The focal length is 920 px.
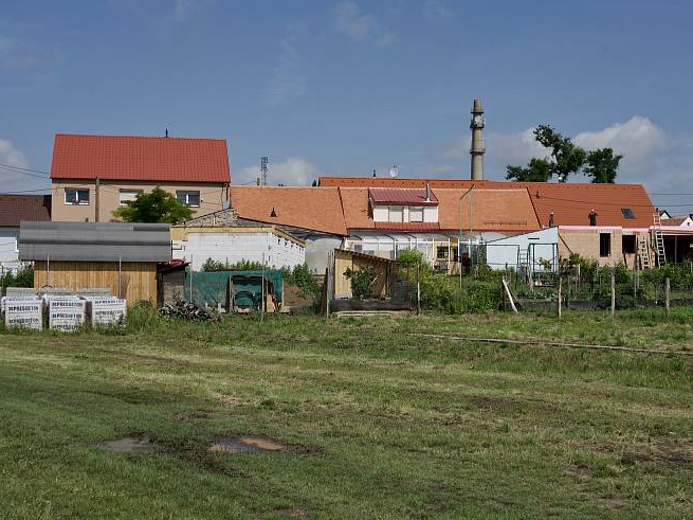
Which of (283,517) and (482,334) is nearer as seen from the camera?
(283,517)

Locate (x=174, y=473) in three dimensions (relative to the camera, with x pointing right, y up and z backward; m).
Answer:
(-1.61, -1.99, -8.61)

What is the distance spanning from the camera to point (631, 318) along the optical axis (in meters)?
29.3

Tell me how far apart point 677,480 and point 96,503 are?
5400 mm

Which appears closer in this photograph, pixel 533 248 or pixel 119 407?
pixel 119 407

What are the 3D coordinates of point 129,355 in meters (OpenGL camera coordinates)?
(-4.95, -2.17, -21.11)

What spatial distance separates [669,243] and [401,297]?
30901 mm

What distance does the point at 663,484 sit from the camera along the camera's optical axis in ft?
28.4

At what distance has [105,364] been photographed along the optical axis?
18.8 meters

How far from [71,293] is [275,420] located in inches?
773

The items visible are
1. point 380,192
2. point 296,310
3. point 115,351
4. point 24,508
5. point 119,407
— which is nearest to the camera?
point 24,508

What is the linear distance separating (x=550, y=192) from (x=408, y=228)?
1341 cm

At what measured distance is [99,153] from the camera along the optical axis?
66996mm

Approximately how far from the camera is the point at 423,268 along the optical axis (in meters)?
38.6

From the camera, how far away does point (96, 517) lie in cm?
713

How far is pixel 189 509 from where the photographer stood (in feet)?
24.3

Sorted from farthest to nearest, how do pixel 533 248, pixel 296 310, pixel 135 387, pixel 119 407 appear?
pixel 533 248 → pixel 296 310 → pixel 135 387 → pixel 119 407

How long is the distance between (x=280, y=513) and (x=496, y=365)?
12.2m

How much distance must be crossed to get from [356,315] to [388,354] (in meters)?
10.7

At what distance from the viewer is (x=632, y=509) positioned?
7792 millimetres

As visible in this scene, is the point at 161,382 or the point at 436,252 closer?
the point at 161,382

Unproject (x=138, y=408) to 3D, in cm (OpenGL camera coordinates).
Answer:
(-283, -201, -1257)

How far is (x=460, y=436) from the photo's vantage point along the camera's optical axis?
10958 mm
